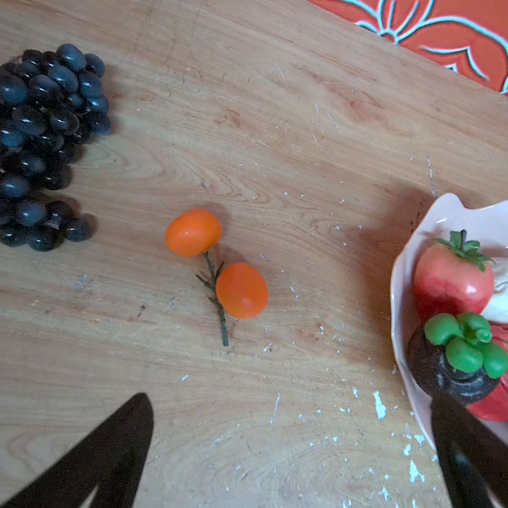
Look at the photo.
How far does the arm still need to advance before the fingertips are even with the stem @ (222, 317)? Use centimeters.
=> 12 cm along the approach axis.
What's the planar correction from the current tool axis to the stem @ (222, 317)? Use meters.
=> You'd move 0.05 m to the left and 0.07 m down.
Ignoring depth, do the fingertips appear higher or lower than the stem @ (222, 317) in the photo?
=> In the photo, the fingertips appear lower than the stem @ (222, 317).
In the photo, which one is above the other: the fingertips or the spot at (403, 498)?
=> The fingertips appear above the spot at (403, 498) in the photo.
